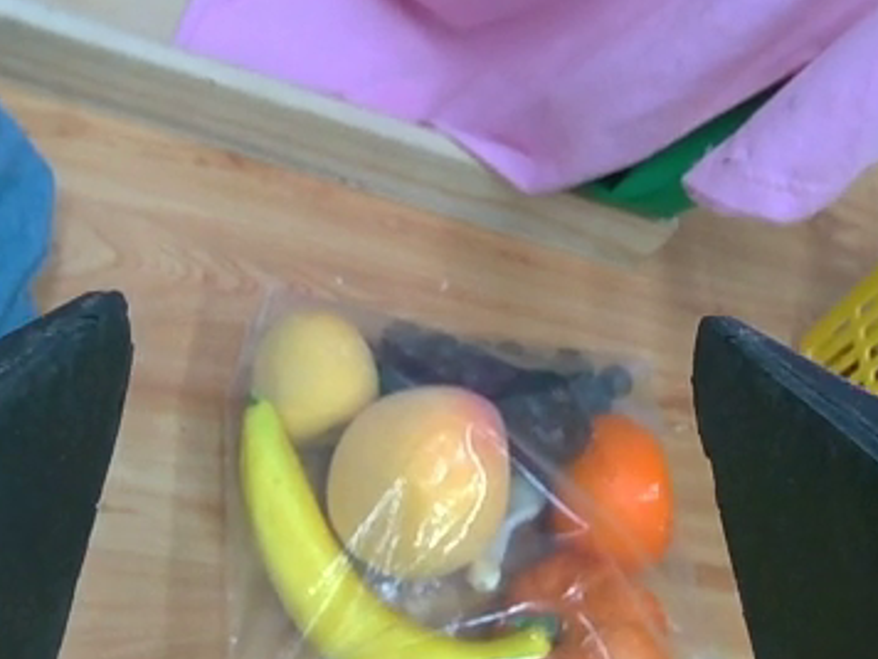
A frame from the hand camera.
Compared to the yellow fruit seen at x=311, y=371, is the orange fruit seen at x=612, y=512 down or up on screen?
Down
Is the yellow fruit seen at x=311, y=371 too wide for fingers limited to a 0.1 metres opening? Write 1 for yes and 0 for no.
0
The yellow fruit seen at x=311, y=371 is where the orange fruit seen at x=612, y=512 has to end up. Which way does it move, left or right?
Left
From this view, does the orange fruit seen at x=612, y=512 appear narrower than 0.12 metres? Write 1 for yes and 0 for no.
1
